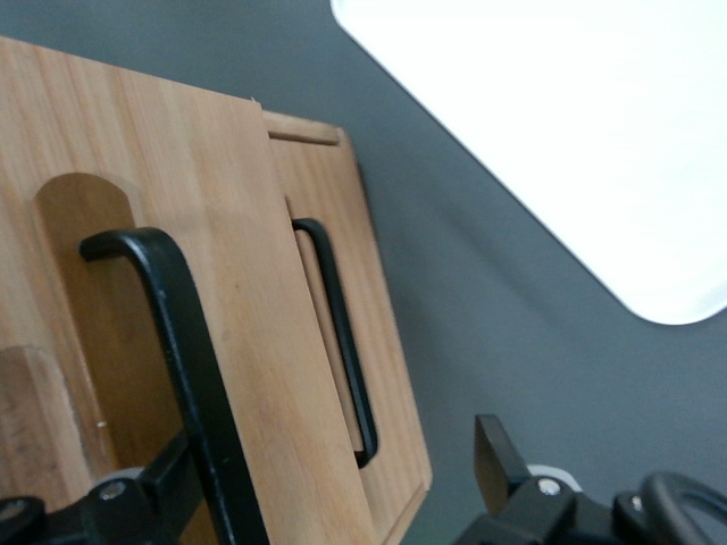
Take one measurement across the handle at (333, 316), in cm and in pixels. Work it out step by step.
True span ≈ 16.2 cm
Endpoints: (307, 218), (372, 457)
Apparent span = √((372 − 307)² + (457 − 218)²) = 248 px
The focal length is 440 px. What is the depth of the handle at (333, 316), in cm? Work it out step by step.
Depth = focal length × true span / apparent span = 440 × 16.2 / 248 = 28.7 cm
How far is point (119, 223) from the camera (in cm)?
16.1
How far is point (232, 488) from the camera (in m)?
0.123
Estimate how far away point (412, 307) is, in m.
0.398
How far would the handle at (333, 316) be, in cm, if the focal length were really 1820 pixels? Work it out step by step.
Depth = focal length × true span / apparent span = 1820 × 16.2 / 248 = 118.9 cm
